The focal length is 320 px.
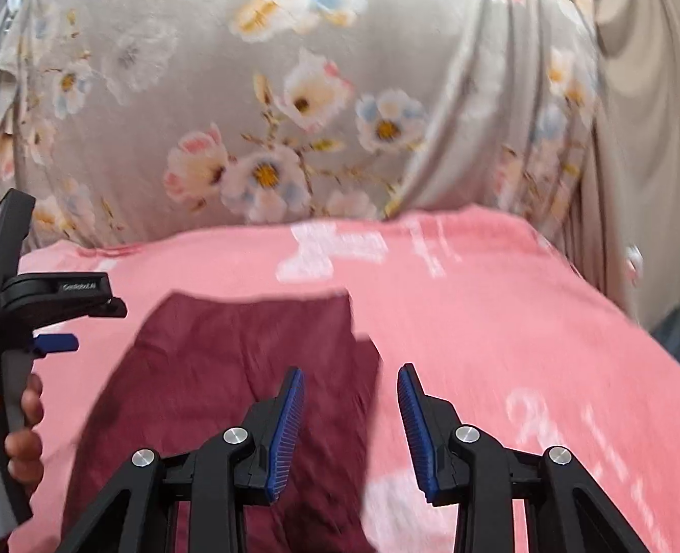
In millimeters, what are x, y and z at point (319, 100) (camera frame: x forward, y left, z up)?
(629, 48, 394)

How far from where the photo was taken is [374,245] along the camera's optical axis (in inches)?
27.80

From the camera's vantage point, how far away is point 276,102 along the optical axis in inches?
24.41

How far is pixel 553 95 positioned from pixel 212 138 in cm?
79.0

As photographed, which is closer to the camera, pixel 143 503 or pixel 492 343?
pixel 143 503

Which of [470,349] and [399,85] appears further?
[399,85]

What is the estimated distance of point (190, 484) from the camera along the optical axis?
0.059 meters

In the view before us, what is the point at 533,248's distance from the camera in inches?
25.49

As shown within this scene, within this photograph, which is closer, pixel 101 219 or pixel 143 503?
pixel 143 503

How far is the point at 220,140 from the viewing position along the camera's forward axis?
646 millimetres

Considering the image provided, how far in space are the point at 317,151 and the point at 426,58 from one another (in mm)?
342

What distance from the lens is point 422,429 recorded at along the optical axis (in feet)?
0.252

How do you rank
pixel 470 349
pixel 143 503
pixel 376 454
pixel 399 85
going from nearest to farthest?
pixel 143 503 → pixel 376 454 → pixel 470 349 → pixel 399 85

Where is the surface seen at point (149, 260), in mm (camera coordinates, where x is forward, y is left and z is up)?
(687, 473, 48)

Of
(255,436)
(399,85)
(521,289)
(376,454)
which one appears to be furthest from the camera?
(399,85)

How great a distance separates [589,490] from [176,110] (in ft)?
2.660

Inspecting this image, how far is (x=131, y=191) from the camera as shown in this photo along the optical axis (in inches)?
26.73

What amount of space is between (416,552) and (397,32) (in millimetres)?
845

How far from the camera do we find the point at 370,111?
651 millimetres

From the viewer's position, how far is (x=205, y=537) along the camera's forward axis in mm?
40

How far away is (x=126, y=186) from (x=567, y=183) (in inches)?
43.77

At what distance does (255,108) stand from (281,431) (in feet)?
2.324

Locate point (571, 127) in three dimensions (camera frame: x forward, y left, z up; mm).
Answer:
(526, -526, 356)
